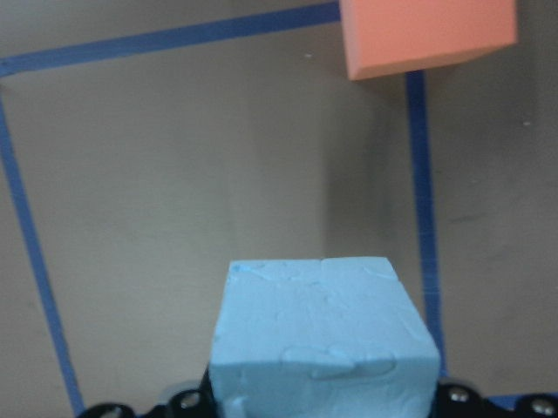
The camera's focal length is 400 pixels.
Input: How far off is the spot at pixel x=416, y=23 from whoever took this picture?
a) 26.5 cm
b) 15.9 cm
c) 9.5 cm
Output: b) 15.9 cm
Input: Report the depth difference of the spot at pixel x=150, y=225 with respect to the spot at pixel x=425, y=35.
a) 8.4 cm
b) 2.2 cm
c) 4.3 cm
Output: a) 8.4 cm
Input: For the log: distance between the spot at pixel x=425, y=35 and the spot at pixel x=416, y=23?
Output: 0.6 cm
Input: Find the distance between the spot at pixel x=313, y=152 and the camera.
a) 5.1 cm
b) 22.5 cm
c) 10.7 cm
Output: b) 22.5 cm
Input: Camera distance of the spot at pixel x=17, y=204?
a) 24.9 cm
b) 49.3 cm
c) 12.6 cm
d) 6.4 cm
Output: a) 24.9 cm
